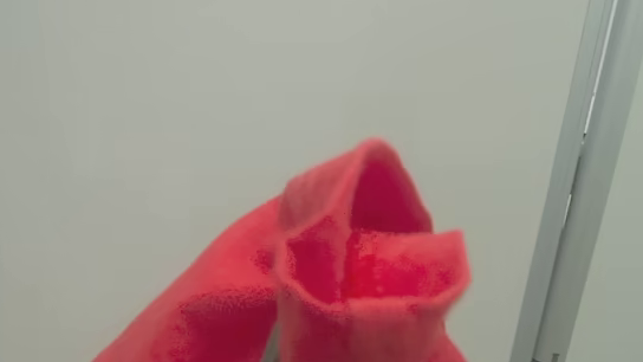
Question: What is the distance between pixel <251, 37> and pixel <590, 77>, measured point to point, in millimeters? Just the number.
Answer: 372

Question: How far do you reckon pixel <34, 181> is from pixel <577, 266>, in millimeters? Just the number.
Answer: 611

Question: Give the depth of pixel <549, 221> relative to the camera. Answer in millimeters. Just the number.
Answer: 662

